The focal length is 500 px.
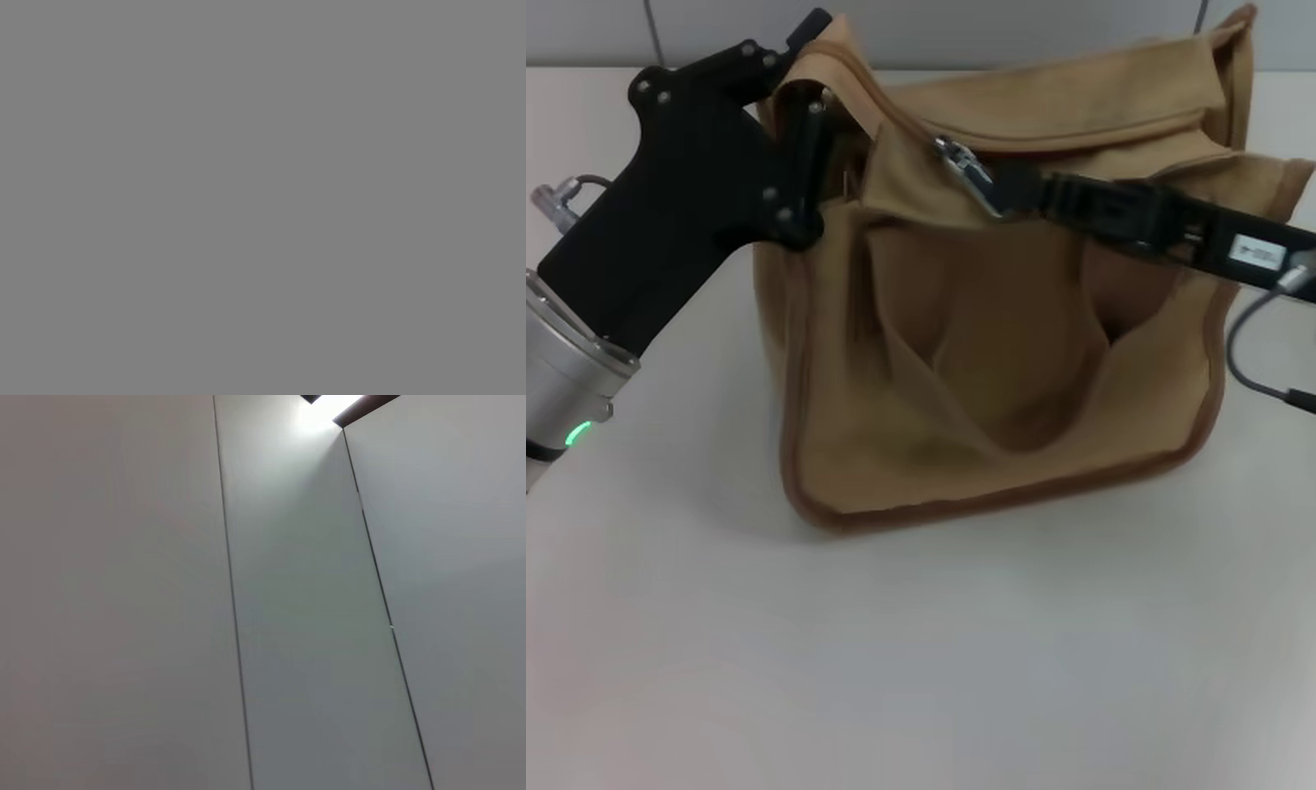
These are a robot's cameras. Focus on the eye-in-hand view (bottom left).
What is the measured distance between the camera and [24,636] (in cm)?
40.4

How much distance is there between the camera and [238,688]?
1.869 ft

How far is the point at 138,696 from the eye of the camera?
1.519ft

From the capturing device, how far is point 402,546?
3.154 feet

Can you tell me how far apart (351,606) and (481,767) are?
0.33 meters

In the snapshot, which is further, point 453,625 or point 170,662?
point 453,625

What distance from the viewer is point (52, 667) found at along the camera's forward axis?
0.41 m

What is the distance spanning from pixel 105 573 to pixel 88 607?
0.138ft

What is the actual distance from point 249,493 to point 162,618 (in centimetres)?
28.4

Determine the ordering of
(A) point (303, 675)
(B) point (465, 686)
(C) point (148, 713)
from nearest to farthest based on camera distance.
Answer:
1. (C) point (148, 713)
2. (A) point (303, 675)
3. (B) point (465, 686)

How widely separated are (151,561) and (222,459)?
237mm

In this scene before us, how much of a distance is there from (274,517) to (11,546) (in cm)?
41.6

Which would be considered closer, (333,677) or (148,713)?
(148,713)

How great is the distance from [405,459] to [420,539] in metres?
0.17

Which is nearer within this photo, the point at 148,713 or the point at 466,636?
the point at 148,713

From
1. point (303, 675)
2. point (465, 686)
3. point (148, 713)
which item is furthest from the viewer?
point (465, 686)

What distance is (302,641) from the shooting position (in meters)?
0.70

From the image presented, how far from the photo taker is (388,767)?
775mm

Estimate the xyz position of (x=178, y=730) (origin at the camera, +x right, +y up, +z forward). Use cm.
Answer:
(-7.6, -13.1, 48.6)

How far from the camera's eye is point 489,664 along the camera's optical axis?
2.681ft

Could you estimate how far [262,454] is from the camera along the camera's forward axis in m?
0.79

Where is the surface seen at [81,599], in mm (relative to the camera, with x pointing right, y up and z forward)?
(-157, -4, 451)

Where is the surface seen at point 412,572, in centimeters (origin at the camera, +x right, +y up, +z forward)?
(28.9, 4.2, 93.9)
